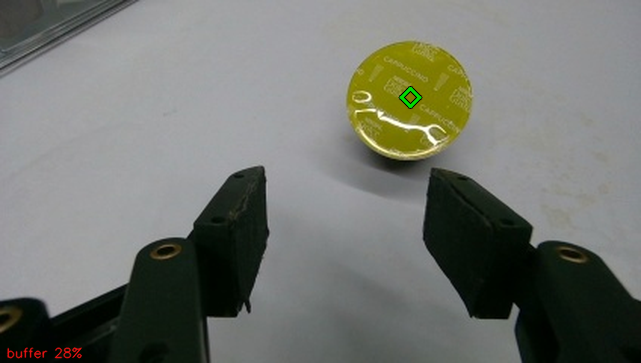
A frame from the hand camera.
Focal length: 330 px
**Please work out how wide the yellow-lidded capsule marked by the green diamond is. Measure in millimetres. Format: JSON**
{"answer_mm": 52}

